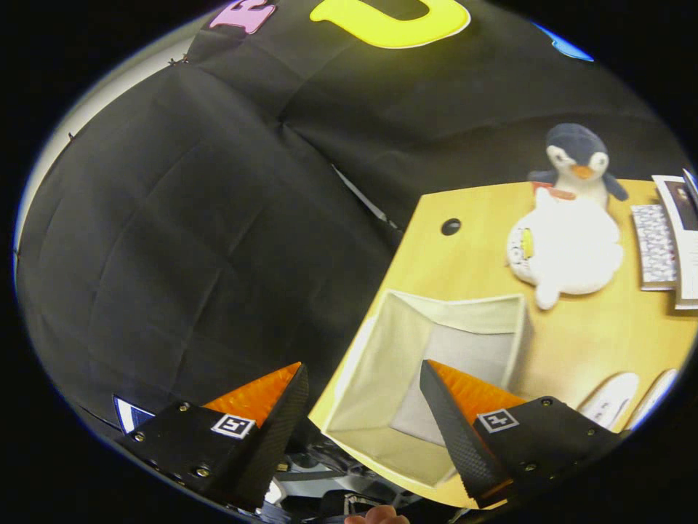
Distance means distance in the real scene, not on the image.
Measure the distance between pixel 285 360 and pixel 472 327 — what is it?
2.395ft

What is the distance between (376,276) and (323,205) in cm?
41.2

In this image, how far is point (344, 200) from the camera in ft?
3.019

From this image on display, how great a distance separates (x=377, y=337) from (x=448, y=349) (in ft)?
0.464

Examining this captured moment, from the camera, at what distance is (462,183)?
60.9 centimetres

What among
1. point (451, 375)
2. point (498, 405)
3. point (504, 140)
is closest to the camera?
point (498, 405)

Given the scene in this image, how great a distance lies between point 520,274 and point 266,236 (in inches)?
29.41

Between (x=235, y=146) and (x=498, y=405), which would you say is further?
(x=235, y=146)

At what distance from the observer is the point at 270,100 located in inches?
25.46

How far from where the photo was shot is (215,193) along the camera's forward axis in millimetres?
684

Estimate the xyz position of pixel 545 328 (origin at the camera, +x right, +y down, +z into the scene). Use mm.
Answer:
(294, 111, 253)

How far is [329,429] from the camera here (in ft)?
0.734

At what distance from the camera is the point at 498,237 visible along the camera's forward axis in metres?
0.418

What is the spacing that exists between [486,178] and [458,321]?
47.2cm

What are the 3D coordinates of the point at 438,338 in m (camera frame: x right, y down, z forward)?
(0.150, 0.147, 0.361)

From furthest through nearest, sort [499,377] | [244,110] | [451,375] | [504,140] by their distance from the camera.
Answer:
1. [244,110]
2. [504,140]
3. [499,377]
4. [451,375]

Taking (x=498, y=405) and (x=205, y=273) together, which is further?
(x=205, y=273)

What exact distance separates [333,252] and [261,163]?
0.479 metres

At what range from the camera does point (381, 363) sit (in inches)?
11.42

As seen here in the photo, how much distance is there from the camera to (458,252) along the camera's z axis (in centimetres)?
47.6

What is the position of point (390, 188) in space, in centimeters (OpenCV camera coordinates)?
(15.4, -31.6, 84.8)

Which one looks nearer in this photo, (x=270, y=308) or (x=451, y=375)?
(x=451, y=375)

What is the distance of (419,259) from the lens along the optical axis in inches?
21.65
